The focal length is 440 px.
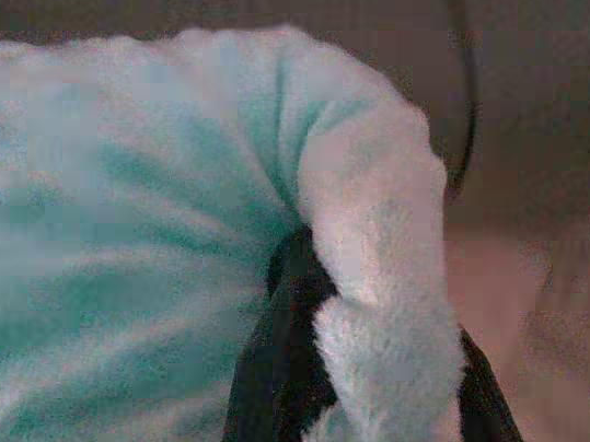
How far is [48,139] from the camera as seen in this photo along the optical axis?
91 millimetres

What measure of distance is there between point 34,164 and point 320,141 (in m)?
0.057

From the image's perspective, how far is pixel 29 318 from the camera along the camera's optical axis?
7.9cm

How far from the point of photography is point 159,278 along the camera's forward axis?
87 millimetres

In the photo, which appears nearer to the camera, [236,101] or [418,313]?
[418,313]

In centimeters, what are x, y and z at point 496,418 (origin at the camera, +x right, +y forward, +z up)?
(2.8, 6.2, -2.8)

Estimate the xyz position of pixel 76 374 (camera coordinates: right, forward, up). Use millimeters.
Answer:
(-37, 76, -26)

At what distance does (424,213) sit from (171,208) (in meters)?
0.052

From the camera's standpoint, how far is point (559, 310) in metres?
0.677

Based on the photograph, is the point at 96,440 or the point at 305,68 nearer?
the point at 96,440

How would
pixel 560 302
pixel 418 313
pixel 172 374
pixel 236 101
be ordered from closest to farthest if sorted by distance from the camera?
pixel 418 313, pixel 172 374, pixel 236 101, pixel 560 302

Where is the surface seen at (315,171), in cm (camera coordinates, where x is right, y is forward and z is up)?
(0.4, 8.2, 0.9)

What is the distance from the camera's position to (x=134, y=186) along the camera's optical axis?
90 mm

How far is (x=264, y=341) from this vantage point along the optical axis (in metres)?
0.064

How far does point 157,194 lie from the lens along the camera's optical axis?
91 mm

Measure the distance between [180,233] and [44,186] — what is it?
2.7 cm

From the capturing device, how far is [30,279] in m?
0.081

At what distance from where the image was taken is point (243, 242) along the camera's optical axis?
97 mm

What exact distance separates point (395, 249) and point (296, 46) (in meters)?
0.062

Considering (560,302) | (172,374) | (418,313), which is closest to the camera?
(418,313)

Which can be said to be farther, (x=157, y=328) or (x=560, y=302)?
(x=560, y=302)
